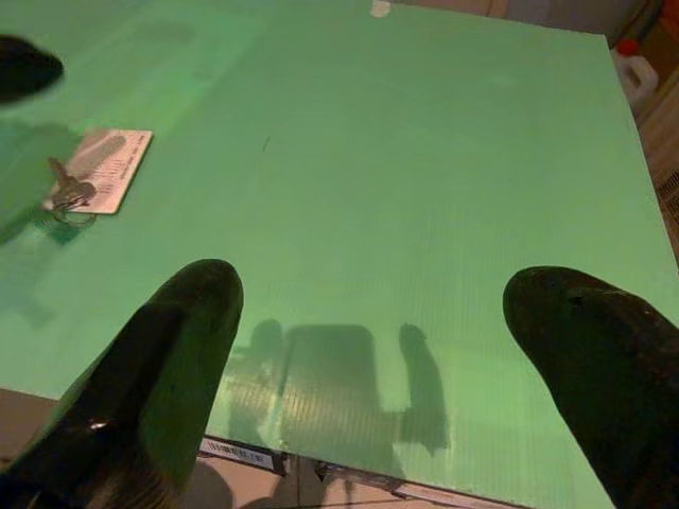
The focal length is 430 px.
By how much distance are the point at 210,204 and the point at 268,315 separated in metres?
0.096

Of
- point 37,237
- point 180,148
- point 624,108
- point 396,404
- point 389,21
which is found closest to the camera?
point 396,404

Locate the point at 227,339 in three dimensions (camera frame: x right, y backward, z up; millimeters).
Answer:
(-24, -95, -20)

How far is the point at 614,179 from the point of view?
32.1 cm

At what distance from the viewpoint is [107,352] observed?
6.6 centimetres

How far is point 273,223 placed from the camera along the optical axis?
0.940ft

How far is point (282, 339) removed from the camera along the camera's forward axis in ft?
0.789

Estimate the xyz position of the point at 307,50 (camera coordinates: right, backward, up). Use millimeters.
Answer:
(-29, -405, 191)

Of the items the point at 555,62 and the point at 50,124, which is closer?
the point at 50,124

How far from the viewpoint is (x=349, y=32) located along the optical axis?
0.426 m

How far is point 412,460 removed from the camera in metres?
0.208

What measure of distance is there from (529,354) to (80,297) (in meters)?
0.250

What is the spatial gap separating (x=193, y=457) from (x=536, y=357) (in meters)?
0.071

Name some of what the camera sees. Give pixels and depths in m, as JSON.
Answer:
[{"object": "key", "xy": [65, 190], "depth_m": 0.291}]

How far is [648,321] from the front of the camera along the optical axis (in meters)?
0.068

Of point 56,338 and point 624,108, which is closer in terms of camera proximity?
point 56,338

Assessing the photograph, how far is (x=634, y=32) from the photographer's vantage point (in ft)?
3.003

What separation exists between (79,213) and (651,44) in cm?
109.3
